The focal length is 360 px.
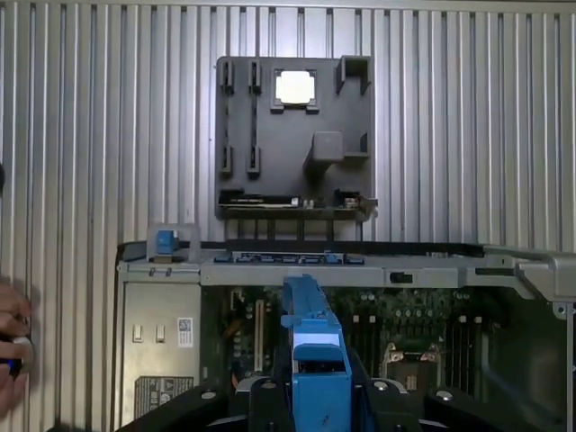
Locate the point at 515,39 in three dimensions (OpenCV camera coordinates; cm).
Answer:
(31.9, -25.3, 49.0)

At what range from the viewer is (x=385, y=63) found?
0.483m

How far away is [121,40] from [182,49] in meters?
0.082

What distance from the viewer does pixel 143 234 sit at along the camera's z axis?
0.464 metres

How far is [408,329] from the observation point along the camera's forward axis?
0.449 m

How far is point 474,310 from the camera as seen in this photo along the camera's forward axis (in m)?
0.450

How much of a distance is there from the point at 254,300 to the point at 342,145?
22.5cm

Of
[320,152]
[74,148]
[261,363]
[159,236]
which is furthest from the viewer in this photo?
[74,148]

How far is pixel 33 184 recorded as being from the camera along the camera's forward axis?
0.467 metres

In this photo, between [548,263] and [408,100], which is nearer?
[548,263]

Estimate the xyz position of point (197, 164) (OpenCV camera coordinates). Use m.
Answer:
(-0.119, -0.074, 0.470)

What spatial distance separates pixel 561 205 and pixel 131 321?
1.802 feet

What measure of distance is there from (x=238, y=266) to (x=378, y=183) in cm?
25.6

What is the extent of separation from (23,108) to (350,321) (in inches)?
20.28

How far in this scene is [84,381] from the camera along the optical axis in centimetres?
46.2

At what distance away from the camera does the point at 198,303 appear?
0.996ft

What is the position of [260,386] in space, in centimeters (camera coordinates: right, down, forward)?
(-0.8, 5.2, 11.0)

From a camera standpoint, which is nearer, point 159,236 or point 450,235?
point 159,236

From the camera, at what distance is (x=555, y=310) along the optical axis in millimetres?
310

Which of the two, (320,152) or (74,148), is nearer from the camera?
(320,152)

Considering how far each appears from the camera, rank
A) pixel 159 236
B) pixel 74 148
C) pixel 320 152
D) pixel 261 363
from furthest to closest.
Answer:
pixel 74 148
pixel 261 363
pixel 320 152
pixel 159 236

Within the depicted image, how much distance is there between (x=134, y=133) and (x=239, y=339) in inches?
11.92

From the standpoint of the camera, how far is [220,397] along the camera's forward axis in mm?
103
